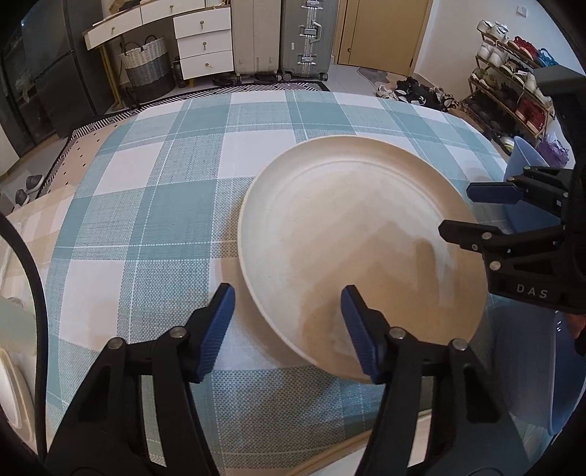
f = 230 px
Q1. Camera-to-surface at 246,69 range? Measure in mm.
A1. roughly 1460 mm

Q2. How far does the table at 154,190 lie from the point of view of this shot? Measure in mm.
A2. roughly 208 mm

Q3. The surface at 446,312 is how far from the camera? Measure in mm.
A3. roughly 148 mm

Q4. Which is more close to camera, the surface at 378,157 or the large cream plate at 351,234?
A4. the large cream plate at 351,234

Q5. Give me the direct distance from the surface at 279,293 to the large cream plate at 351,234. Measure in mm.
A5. roughly 82 mm

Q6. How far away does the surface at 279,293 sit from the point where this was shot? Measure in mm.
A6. roughly 154 mm

